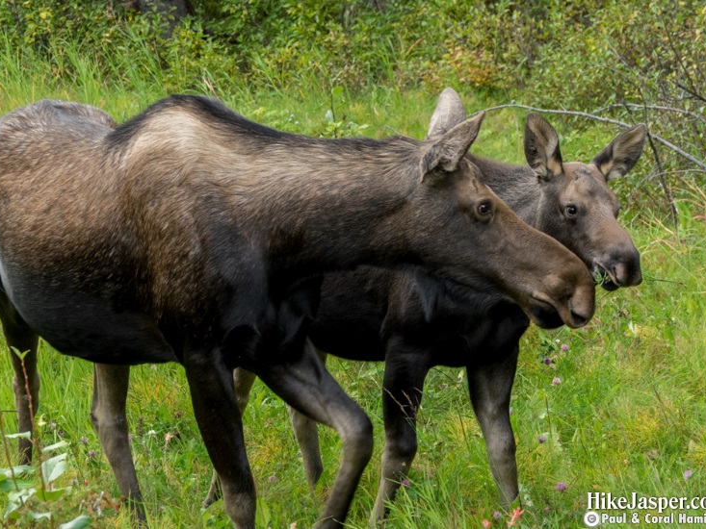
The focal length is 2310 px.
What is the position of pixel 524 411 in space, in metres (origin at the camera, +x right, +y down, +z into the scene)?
(0.89, 0.76, 12.04)

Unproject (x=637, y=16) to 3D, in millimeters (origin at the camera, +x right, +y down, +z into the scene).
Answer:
(2323, -2027, 18928)

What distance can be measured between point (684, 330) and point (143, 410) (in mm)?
3020

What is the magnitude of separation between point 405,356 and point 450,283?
119cm

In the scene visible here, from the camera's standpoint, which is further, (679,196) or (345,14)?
(345,14)

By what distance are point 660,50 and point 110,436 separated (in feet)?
24.8

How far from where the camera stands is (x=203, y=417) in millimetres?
9327

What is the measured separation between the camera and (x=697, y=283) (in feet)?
46.4

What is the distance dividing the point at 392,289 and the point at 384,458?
0.91 metres

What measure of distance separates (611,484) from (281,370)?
1502 millimetres

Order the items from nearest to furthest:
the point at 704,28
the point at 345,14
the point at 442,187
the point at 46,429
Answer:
the point at 442,187
the point at 46,429
the point at 704,28
the point at 345,14

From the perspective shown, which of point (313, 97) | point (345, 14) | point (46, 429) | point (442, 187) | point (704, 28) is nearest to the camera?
point (442, 187)

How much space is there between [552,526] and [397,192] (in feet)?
4.74

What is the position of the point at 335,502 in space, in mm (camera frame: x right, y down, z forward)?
(-72, 991, 9625)

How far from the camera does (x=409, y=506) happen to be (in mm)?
9680

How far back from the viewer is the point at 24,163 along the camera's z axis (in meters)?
10.9

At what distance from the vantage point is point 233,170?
9288mm

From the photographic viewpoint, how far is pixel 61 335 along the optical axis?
10340 millimetres

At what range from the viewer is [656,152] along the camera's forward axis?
15.8 meters

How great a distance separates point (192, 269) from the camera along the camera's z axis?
894 centimetres

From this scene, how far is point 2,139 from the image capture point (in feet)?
37.0

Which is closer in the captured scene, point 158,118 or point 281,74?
point 158,118

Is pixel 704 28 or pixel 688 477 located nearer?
pixel 688 477
